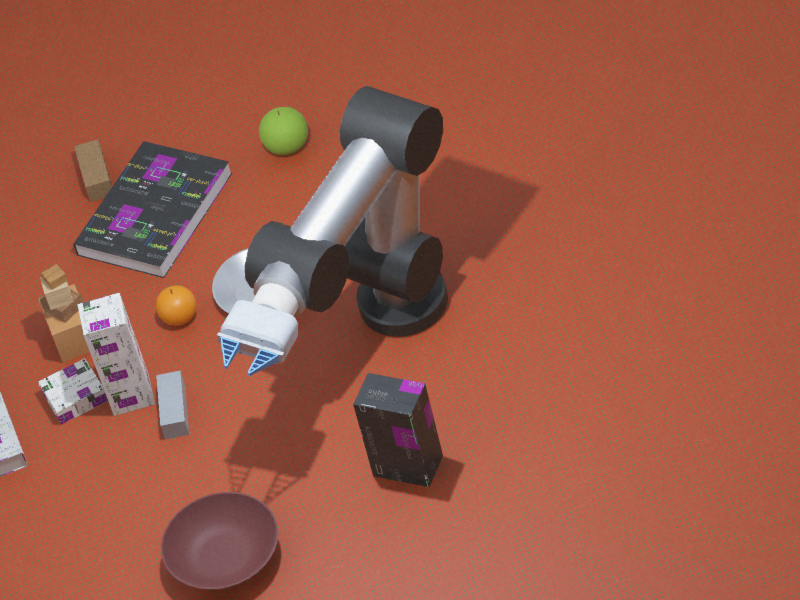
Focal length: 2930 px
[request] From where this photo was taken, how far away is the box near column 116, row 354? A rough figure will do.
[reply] 447 cm.
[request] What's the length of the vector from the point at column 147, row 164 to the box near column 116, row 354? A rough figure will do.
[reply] 52 cm.
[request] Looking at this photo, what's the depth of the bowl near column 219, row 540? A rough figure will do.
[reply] 437 cm.
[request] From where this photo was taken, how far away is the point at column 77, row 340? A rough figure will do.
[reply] 464 cm.
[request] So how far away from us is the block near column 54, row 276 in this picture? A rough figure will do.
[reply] 458 cm.
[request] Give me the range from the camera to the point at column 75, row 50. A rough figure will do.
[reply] 515 cm.
